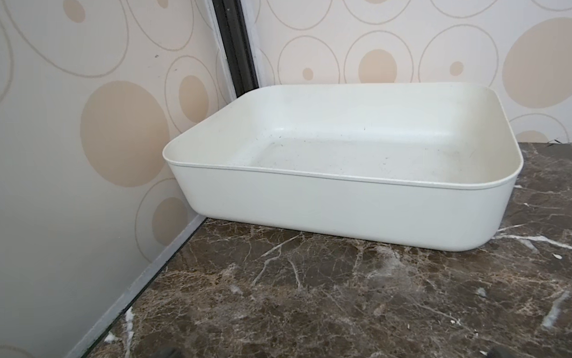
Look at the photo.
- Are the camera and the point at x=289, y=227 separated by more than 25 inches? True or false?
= False.
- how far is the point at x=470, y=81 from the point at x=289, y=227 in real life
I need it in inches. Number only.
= 12.8
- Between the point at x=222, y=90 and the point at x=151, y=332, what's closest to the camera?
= point at x=151, y=332
